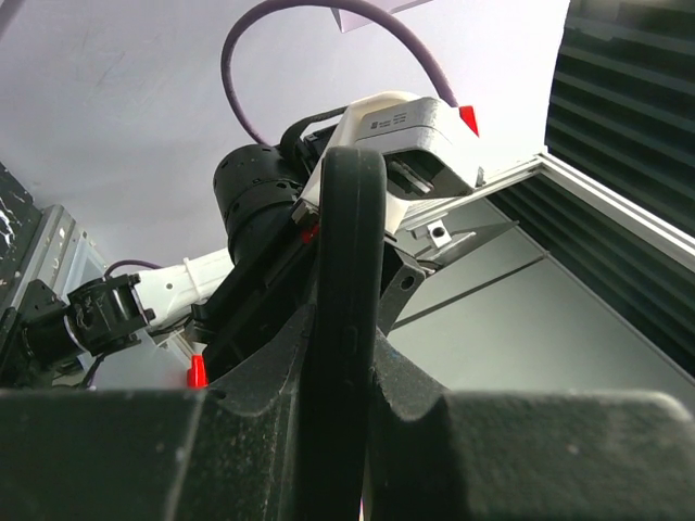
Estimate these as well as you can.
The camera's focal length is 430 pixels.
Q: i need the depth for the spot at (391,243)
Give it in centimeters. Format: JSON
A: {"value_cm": 20.1}
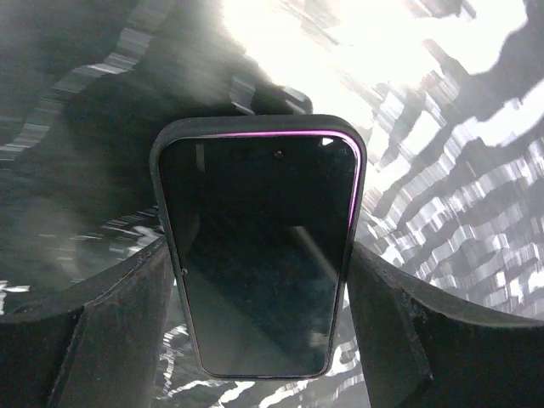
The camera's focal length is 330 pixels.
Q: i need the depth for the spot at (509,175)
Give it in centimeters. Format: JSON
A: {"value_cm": 18.1}
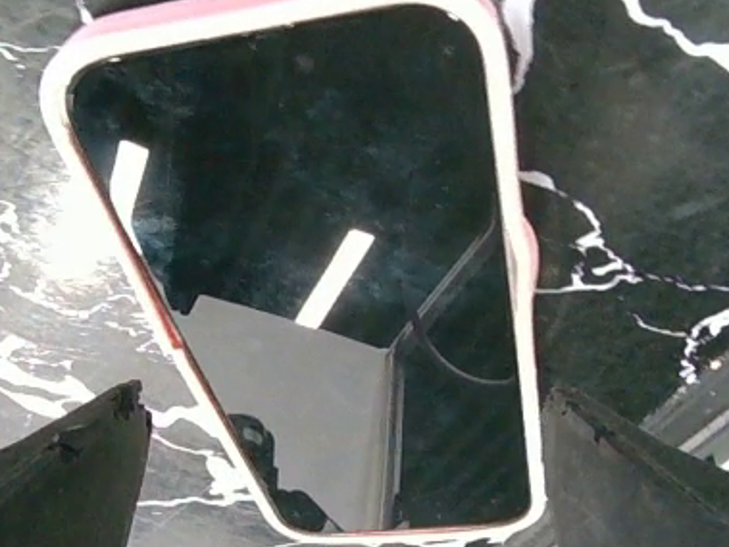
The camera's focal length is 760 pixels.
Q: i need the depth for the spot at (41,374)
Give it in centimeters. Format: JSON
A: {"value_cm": 18.6}
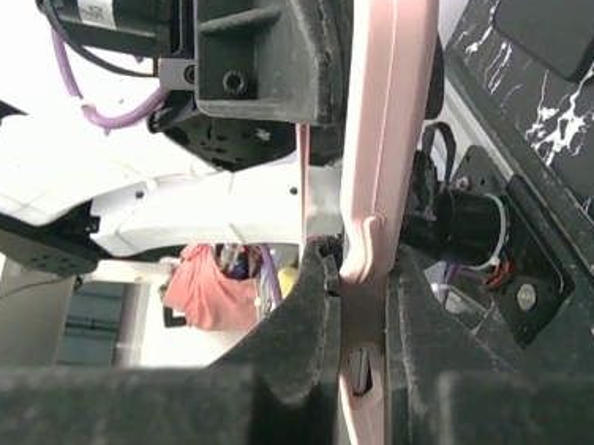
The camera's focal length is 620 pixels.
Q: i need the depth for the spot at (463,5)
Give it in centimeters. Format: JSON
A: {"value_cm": 66.4}
